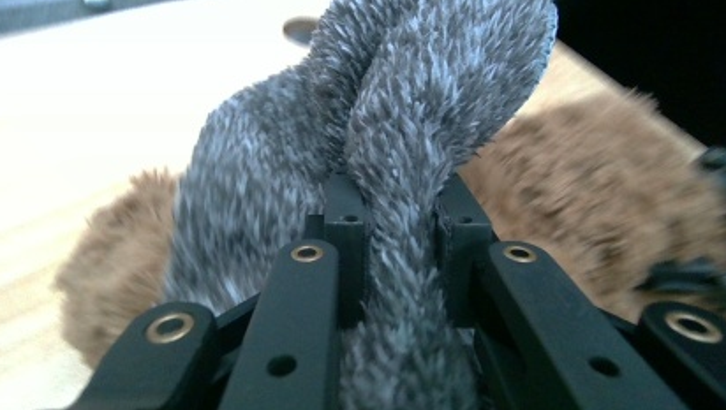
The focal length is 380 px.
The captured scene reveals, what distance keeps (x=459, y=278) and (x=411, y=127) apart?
0.037 metres

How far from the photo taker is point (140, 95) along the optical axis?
0.278 meters

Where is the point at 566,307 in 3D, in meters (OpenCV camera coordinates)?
(0.033, 0.016, 0.061)

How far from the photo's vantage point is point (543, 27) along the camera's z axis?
9.7 cm

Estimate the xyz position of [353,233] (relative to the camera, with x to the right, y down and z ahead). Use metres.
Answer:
(-0.002, 0.006, 0.082)

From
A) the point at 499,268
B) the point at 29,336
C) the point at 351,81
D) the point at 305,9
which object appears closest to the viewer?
the point at 499,268

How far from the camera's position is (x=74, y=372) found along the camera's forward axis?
181mm

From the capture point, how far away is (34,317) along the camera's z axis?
0.624 ft

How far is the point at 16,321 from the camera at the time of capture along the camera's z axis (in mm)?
188

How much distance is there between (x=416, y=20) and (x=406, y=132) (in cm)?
3.1

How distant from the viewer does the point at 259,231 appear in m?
0.109

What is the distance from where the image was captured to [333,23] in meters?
0.110

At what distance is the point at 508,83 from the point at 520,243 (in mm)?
44

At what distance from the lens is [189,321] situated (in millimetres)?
62

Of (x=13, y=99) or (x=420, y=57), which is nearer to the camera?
(x=420, y=57)

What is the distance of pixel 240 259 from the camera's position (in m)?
0.108

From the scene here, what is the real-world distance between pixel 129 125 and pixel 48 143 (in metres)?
0.047

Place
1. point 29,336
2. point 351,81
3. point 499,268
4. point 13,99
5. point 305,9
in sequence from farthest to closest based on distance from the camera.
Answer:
point 305,9, point 13,99, point 29,336, point 351,81, point 499,268

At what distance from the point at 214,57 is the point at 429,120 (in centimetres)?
28.1

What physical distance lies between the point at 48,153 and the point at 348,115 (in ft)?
0.750

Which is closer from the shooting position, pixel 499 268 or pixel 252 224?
pixel 499 268

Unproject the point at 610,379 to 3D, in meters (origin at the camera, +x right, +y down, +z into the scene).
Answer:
(0.031, 0.022, 0.048)
